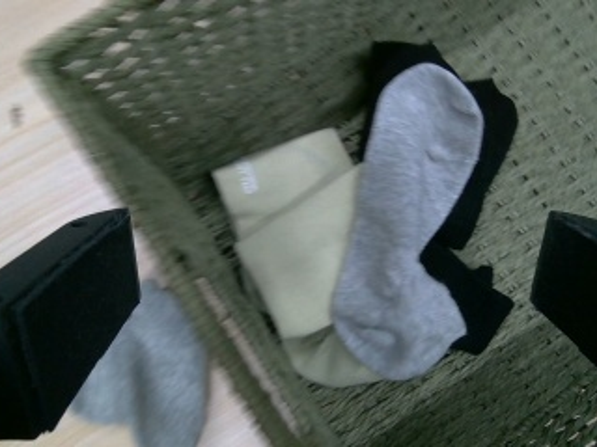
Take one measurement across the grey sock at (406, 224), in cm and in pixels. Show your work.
Physical size ≈ 15.3 cm
Opposite edges: (394, 379), (420, 65)
Size in the image = sqrt((420 - 394)^2 + (379 - 65)^2) = 315 px
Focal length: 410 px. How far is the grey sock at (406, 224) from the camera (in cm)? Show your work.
Distance from the camera = focal length * physical size / size in the image = 410 * 15.3 / 315 = 19.9 cm
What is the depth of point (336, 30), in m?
0.238
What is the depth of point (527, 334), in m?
0.238
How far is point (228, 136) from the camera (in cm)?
24.7
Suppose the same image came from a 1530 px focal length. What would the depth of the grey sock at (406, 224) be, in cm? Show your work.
Distance from the camera = focal length * physical size / size in the image = 1530 * 15.3 / 315 = 74.3 cm
